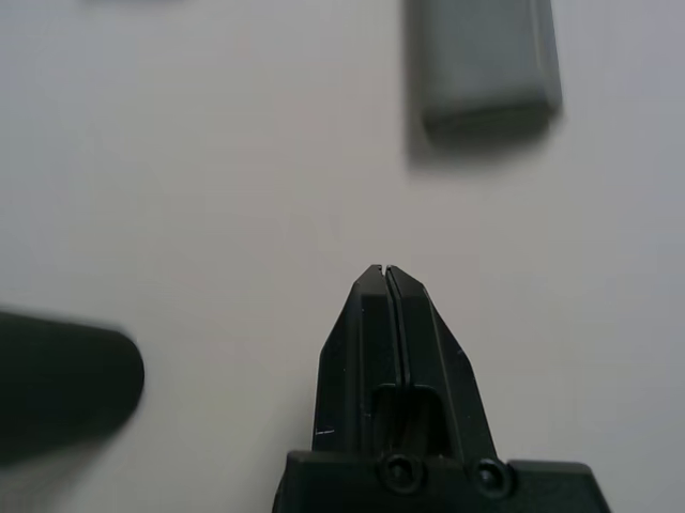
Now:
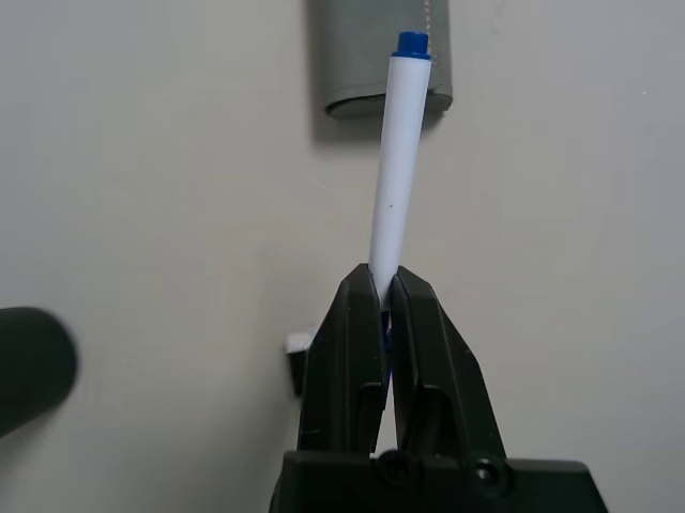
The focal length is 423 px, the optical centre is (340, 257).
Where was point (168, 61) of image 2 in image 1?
[275, 95]
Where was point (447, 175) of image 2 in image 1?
[557, 195]
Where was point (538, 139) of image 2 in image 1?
[667, 156]
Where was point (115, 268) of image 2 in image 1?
[197, 286]
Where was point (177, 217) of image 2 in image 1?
[264, 236]
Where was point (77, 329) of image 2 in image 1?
[150, 347]
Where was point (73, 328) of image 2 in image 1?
[147, 346]
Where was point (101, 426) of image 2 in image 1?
[153, 460]
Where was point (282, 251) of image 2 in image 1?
hidden
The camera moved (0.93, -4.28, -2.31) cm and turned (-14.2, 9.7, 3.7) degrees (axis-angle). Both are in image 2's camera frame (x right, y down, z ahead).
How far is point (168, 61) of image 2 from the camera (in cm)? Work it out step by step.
Match in image 1: (275, 95)
Lens distortion: small
With the camera's turn undone = (275, 95) rotated by (14.2, -9.7, -3.7) degrees = (167, -45)
Disparity in y = -45 − 61 = -106 px
Pixels from centre = -45 − 257 = -302 px
Depth = (focal length × move down − pixels from centre × move ahead) / disparity = (423 × (-4.28) − (-302) × (-2.31)) / (-106) = (-1810.44 − 697.62) / (-106) = -2508.06 / (-106) = 23.7 cm
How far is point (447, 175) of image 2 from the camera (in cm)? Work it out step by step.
Match in image 1: (557, 195)
Lens distortion: small
With the camera's turn undone = (557, 195) rotated by (14.2, -9.7, -3.7) degrees = (477, 78)
Disparity in y = 78 − 175 = -97 px
Pixels from centre = 78 − 257 = -179 px
Depth = (focal length × move down − pixels from centre × move ahead) / disparity = (423 × (-4.28) − (-179) × (-2.31)) / (-97) = (-1810.44 − 413.49) / (-97) = -2223.93 / (-97) = 22.9 cm
